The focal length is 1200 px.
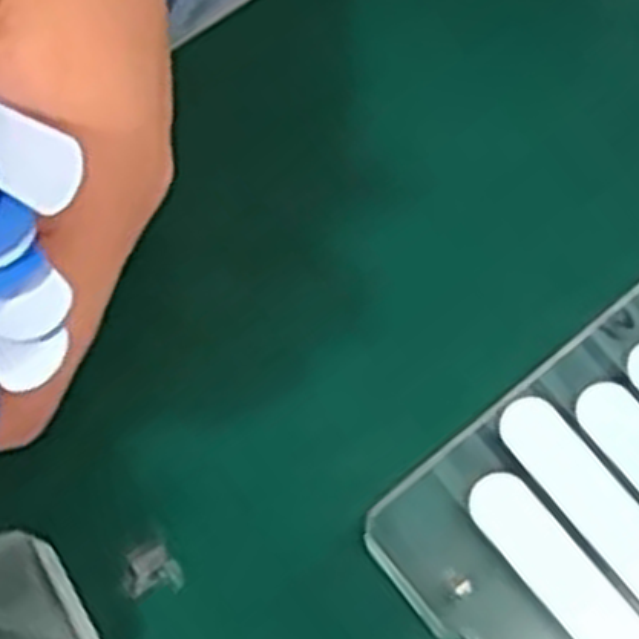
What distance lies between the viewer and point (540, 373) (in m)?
0.20

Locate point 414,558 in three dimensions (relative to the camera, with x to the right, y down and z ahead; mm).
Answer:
(16, 39, 199)

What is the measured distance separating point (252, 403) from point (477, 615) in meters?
0.05

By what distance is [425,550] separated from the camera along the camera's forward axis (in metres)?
0.20

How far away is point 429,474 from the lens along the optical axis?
200mm

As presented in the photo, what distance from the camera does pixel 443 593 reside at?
19.6 cm

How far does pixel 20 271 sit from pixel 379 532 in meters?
0.08

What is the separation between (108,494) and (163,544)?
1.3cm

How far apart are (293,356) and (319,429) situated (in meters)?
0.01

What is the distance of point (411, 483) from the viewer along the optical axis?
20.1 centimetres

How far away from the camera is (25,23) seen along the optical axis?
167 millimetres

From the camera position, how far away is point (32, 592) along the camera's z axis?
19.6 cm

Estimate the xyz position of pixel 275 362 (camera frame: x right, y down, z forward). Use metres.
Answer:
(-0.008, 0.007, 0.213)

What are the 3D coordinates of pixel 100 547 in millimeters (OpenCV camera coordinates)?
(-36, 38, 210)

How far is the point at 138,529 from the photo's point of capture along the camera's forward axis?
210mm

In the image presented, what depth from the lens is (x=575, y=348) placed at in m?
0.20

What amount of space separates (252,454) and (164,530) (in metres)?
0.02
